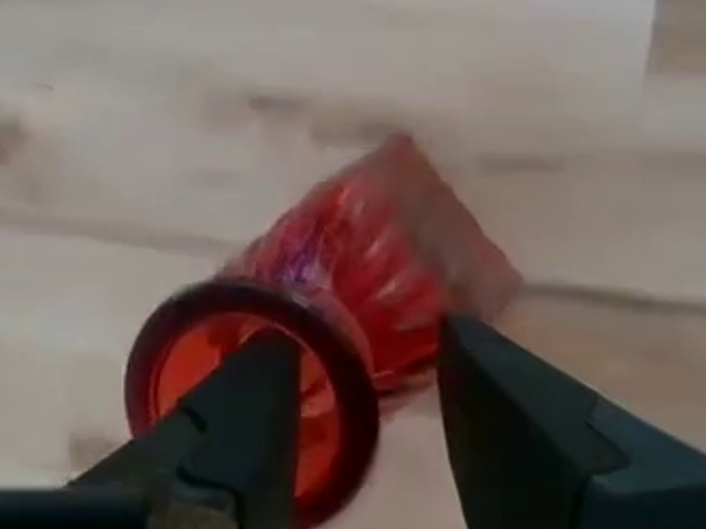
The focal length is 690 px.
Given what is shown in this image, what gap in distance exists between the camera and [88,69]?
21.1 centimetres

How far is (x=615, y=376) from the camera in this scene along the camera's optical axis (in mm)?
190

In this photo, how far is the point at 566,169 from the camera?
0.183 meters

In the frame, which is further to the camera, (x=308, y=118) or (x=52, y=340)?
(x=52, y=340)

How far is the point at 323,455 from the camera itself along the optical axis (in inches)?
4.11

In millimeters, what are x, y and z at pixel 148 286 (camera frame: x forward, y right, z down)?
(219, -66, 7)

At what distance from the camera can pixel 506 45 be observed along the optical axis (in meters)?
0.181

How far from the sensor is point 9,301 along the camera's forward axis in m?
0.234

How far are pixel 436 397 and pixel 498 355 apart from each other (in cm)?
11.6

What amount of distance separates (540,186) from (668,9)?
5.2 cm

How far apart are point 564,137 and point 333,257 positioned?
0.295 ft

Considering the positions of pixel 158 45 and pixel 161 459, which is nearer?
pixel 161 459

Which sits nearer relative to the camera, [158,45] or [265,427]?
[265,427]

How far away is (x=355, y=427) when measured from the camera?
0.345 feet

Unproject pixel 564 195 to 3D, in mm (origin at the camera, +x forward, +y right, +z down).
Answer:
(184, 55, -18)

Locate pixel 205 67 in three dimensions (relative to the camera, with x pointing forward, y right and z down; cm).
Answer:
(20.2, -4.4, -5.9)

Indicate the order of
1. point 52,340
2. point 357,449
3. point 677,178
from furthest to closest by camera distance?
1. point 52,340
2. point 677,178
3. point 357,449

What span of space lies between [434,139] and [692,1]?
0.229 feet

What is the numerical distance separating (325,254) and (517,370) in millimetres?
45

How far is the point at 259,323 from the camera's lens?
107 mm

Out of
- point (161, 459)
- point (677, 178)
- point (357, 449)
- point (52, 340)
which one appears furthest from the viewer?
point (52, 340)

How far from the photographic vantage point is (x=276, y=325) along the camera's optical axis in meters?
0.106
